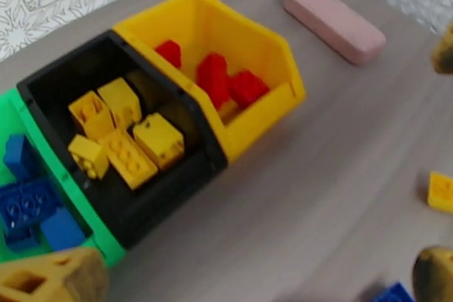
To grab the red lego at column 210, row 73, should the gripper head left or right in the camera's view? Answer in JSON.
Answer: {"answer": "left"}
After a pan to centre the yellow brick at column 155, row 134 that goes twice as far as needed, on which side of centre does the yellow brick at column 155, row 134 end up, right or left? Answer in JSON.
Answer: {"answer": "right"}
